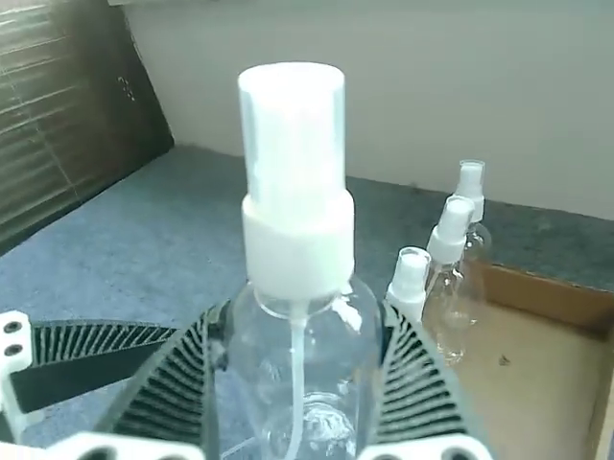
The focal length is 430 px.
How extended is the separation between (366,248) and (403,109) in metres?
0.170

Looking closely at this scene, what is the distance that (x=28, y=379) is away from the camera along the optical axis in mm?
140

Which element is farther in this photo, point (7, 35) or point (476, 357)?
point (7, 35)

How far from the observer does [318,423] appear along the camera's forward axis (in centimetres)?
11.2

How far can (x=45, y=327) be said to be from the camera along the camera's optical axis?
0.509ft

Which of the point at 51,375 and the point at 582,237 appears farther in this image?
the point at 582,237

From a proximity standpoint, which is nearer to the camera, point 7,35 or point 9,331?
point 9,331

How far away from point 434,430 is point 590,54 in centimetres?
41.1

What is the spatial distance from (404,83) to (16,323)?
0.437m

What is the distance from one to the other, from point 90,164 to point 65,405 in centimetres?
42.7

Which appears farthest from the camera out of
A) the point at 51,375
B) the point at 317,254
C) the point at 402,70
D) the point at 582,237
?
the point at 402,70

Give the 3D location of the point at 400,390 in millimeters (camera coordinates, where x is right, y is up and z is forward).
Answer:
(17, -32, 88)

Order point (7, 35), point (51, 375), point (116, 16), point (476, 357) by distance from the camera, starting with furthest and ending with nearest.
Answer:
1. point (116, 16)
2. point (7, 35)
3. point (476, 357)
4. point (51, 375)

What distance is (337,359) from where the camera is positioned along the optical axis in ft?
0.338

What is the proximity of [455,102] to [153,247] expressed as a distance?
39.5 cm

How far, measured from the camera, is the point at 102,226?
60.3 cm

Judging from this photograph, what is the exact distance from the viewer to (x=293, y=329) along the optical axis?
10.0 cm

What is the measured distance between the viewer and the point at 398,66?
1.564 feet

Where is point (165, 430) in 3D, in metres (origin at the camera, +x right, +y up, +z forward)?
(-0.027, -0.036, 0.078)

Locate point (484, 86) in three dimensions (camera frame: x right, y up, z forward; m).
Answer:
(0.168, 0.146, 0.440)

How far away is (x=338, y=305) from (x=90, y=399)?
0.365 m

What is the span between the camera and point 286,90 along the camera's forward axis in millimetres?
73

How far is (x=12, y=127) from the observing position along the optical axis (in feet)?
1.921
